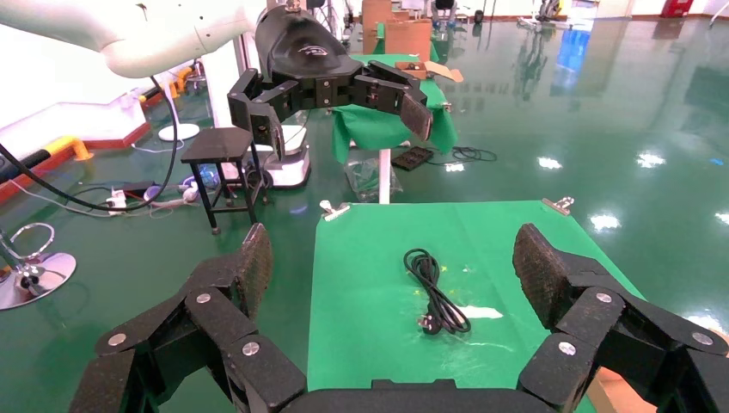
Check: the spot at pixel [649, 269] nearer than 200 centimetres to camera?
yes

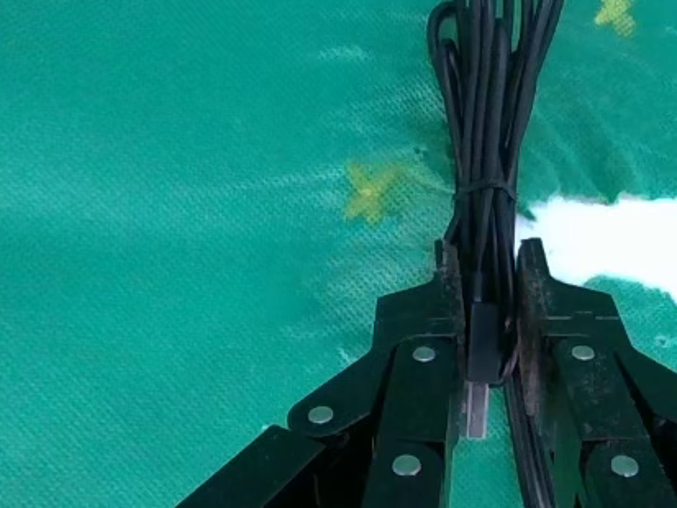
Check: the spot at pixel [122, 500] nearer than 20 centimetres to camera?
yes

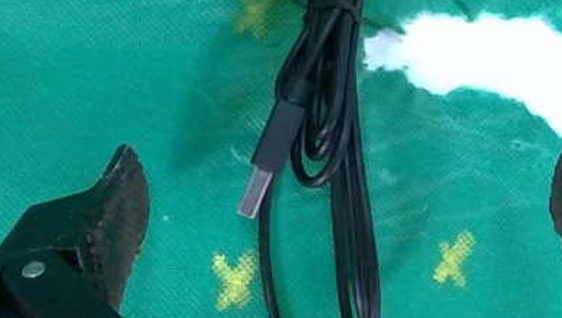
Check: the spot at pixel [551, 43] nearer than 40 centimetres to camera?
yes

